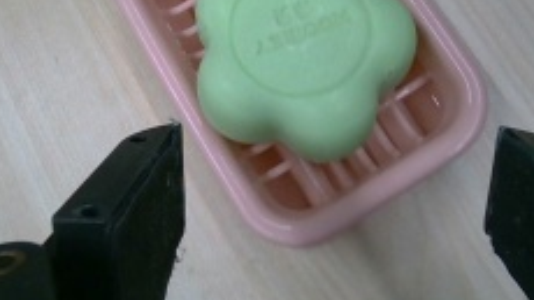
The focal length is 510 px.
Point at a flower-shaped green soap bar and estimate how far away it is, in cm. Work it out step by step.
Position in the image: (302, 50)
Endpoints: (195, 14), (404, 76)
Apparent size = sqrt((404 - 195)^2 + (76 - 14)^2) = 218 px
Actual size ≈ 6.2 cm
Depth = focal length * actual size / apparent size = 510 * 6.2 / 218 = 14.5 cm
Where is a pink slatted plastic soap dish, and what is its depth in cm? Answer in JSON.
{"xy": [444, 152], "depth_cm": 14.5}
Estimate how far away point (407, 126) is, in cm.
16.1
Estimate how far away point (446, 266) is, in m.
0.172
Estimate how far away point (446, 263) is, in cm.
17.3
